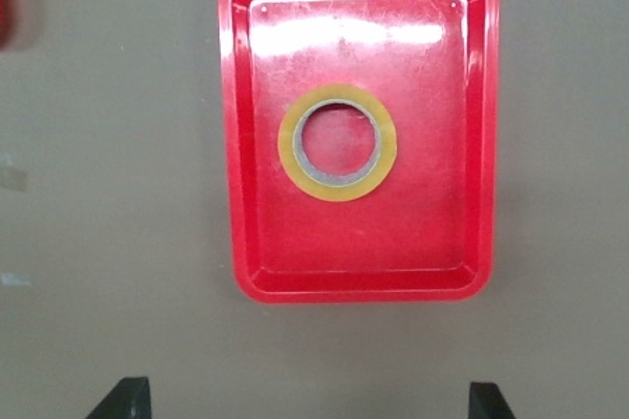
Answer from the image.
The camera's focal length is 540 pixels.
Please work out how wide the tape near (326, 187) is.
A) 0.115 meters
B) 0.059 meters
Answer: A
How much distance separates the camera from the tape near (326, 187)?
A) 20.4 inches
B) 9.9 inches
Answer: A
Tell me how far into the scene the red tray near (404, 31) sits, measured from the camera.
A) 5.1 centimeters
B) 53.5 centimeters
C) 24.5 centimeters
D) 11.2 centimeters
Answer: B
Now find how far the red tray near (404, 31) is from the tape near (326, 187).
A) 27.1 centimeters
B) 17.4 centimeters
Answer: B
